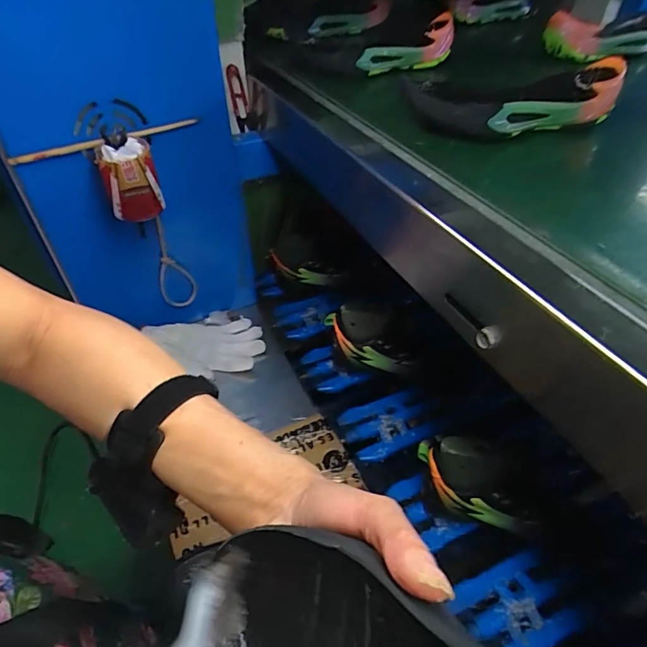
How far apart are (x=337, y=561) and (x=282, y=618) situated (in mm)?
46

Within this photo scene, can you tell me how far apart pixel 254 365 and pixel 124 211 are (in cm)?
31.6

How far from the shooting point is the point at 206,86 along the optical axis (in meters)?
0.644

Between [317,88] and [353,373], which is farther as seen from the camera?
[353,373]

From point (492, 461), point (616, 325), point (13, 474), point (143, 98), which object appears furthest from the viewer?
point (143, 98)

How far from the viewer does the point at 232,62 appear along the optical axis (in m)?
0.646

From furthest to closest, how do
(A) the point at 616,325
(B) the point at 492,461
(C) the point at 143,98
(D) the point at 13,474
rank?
(C) the point at 143,98, (B) the point at 492,461, (D) the point at 13,474, (A) the point at 616,325

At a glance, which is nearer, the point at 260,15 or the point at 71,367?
the point at 71,367

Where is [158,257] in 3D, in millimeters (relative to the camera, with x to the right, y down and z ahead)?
(-259, -104, 713)

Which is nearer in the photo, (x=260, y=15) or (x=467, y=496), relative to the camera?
(x=467, y=496)

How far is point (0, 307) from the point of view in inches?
10.54

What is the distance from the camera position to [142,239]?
68.4cm

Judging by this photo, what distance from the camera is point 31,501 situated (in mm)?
406

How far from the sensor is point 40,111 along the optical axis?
0.873 meters

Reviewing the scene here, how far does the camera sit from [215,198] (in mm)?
759

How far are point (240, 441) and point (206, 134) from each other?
55.5cm

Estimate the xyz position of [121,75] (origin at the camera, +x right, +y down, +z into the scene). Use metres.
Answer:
(-0.336, -0.412, 0.755)

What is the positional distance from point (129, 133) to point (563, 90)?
52.7 cm

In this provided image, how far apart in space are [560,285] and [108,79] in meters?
0.812

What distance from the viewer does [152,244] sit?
0.697 m

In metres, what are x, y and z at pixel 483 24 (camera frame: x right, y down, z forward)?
(0.308, -0.573, 0.872)

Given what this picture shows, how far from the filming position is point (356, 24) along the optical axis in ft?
2.558

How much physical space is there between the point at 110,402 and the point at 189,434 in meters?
0.056
